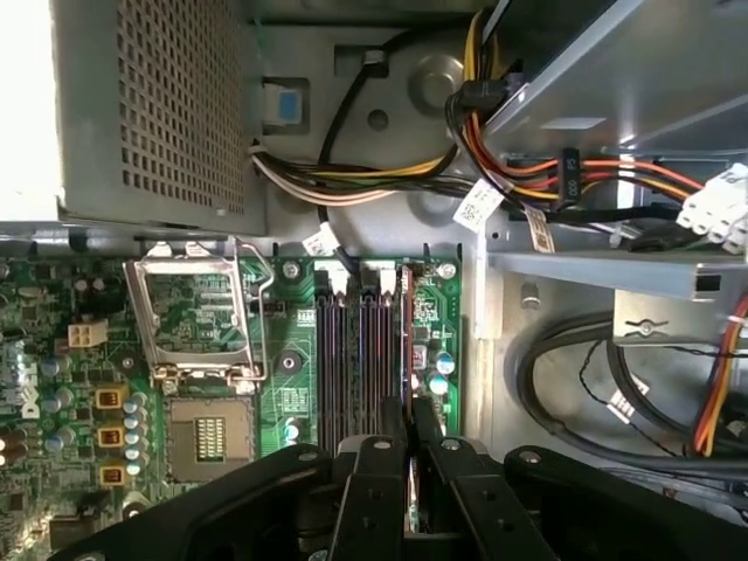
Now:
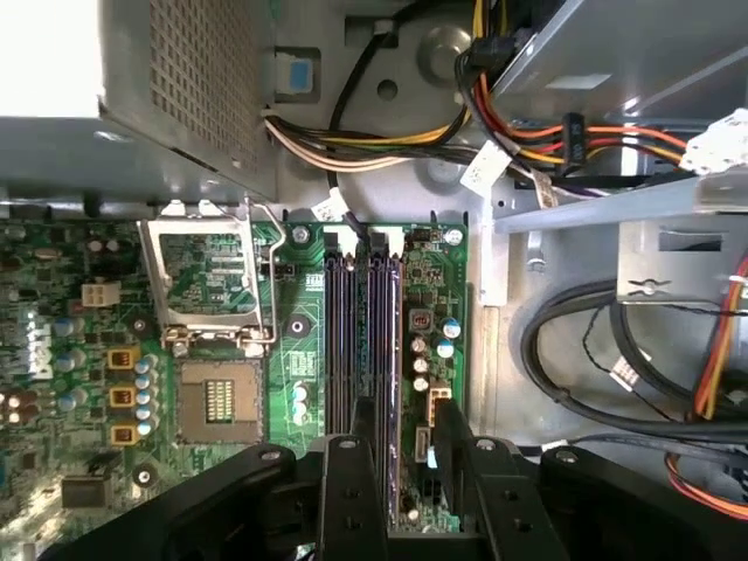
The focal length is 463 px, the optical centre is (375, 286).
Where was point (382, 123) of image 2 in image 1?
[373, 153]
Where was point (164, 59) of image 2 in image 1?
[135, 133]
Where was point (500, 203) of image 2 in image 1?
[495, 235]
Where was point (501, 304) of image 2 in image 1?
[496, 337]
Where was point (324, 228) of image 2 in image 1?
[314, 263]
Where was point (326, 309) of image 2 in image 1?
[318, 345]
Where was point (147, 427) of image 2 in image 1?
[136, 467]
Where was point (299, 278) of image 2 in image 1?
[290, 314]
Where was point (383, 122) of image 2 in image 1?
[375, 152]
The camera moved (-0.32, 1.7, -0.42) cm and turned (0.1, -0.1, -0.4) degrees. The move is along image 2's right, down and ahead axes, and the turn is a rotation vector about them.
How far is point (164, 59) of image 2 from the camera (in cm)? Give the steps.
Match in image 1: (135, 133)
Lens distortion: small
Without the rotation = (135, 133) rotated by (-0.1, 0.1, 0.4) degrees = (137, 132)
Parallax in y = 132 - 59 = 73 px
Pixels from centre = 132 - 286 = -154 px
Depth = (focal length * move down - pixels from centre * move ahead) / parallax = (463 * 1.7 - (-154) * (-0.42)) / 73 = (787.1 - 64.68) / 73 = 722.42 / 73 = 9.9 cm
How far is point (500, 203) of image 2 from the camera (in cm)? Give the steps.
Match in image 1: (495, 235)
Lens distortion: small
Without the rotation = (495, 235) rotated by (-0.1, 0.1, 0.4) degrees = (496, 237)
Parallax in y = 237 - 203 = 34 px
Pixels from centre = 237 - 286 = -49 px
Depth = (focal length * move down - pixels from centre * move ahead) / parallax = (463 * 1.7 - (-49) * (-0.42)) / 34 = (787.1 - 20.58) / 34 = 766.52 / 34 = 22.5 cm
